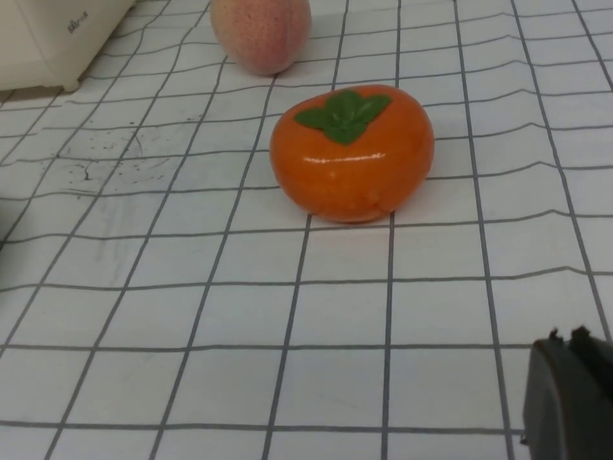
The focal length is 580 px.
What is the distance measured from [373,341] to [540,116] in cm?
19.4

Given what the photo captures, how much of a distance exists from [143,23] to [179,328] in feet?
1.305

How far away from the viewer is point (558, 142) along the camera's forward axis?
340 mm

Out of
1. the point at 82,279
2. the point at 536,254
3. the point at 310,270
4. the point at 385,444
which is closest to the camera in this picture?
the point at 385,444

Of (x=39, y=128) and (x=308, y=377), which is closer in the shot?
(x=308, y=377)

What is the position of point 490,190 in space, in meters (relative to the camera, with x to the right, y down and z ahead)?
(0.103, -0.022, 0.323)

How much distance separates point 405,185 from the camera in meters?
0.293

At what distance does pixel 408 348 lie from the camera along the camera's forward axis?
25.8cm

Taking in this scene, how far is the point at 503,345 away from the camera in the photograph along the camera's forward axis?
25.0 centimetres

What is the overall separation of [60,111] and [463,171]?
32.6 centimetres

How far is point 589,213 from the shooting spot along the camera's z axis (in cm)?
29.4

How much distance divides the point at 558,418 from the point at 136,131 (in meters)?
0.404

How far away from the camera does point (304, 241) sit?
0.321m

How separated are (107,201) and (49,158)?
7.8 centimetres

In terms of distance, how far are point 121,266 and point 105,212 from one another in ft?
0.179

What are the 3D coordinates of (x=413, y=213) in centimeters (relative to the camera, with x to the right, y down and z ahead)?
(5.9, -0.9, 32.1)

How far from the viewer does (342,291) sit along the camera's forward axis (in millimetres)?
290

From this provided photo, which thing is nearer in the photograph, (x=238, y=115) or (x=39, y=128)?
(x=238, y=115)

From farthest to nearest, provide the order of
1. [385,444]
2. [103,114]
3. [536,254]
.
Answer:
1. [103,114]
2. [536,254]
3. [385,444]

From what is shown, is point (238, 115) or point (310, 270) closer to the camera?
point (310, 270)

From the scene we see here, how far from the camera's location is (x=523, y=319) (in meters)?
0.257

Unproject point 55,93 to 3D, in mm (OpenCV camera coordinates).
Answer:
(-212, -115, 511)

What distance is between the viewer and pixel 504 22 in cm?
45.8
